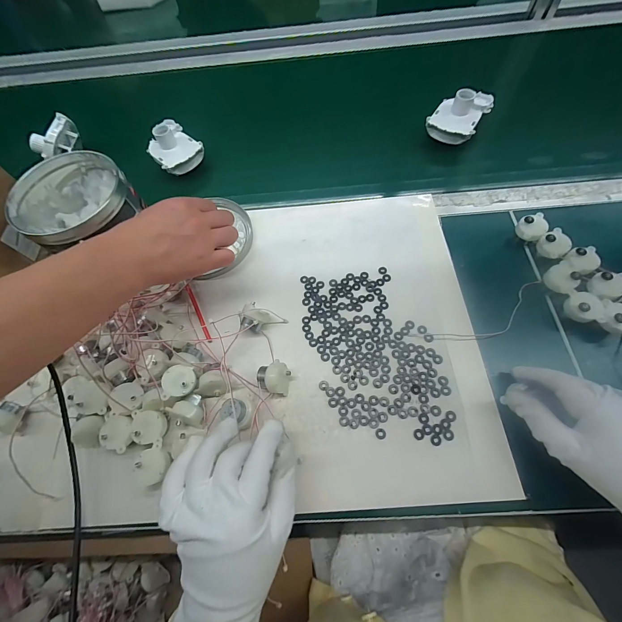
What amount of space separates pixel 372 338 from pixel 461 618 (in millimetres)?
236

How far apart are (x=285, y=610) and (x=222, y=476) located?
0.689 feet

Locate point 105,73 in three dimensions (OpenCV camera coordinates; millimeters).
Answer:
(-449, -521, 647)

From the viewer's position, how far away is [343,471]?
0.29 m

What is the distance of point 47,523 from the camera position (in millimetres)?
292

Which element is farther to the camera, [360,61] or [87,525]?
[360,61]

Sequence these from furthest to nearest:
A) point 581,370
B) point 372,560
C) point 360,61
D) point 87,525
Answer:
1. point 360,61
2. point 372,560
3. point 581,370
4. point 87,525

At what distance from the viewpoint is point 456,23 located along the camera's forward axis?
62.4 centimetres

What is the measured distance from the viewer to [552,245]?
35.0 cm

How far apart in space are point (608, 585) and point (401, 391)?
499mm

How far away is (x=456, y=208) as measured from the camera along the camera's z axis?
415 millimetres

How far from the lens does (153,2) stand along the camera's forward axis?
2.398 feet

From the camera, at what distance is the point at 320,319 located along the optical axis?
36.2cm

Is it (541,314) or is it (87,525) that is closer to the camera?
(87,525)

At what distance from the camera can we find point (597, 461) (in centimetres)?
23.7

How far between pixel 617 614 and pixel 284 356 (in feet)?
2.06

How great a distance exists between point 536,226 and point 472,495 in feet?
1.03

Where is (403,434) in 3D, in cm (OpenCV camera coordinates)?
(9.4, 12.6, 30.1)

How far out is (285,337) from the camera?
357 mm

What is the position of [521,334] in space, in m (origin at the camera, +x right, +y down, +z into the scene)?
(0.239, 0.027, 0.335)

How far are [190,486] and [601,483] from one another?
0.33 meters

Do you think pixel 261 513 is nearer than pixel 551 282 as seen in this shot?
Yes

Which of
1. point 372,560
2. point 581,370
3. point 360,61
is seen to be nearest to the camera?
point 581,370
